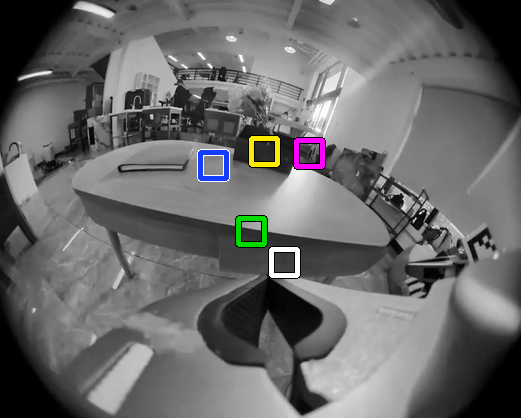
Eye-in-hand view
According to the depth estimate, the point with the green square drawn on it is 147 mm from the camera.
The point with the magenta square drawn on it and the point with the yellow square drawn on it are 3425 mm apart.
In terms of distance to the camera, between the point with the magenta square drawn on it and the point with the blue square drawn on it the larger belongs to the point with the magenta square drawn on it.
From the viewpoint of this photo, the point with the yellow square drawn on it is 345 mm away.
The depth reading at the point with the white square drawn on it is 196 mm.
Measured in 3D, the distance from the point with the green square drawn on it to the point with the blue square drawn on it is 223 mm.
